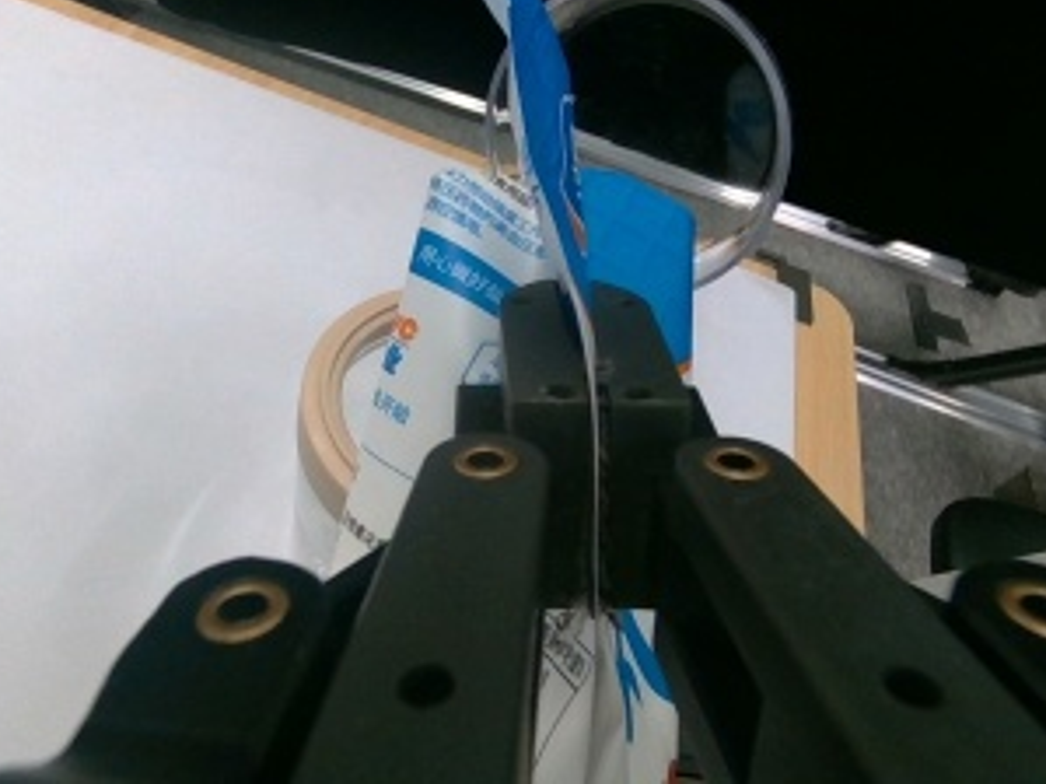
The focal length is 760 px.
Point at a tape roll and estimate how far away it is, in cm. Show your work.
Position in the image: (355, 334)
Edge pixels: (311, 488), (361, 302)
Apparent span = √((361 − 311)² + (488 − 302)²) = 193 px
Real span ≈ 5.2 cm
Depth = focal length × real span ÷ apparent span = 760 × 5.2 ÷ 193 = 20.5 cm
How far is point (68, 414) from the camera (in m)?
0.27
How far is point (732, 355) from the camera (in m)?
0.37
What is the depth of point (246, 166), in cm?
36.4
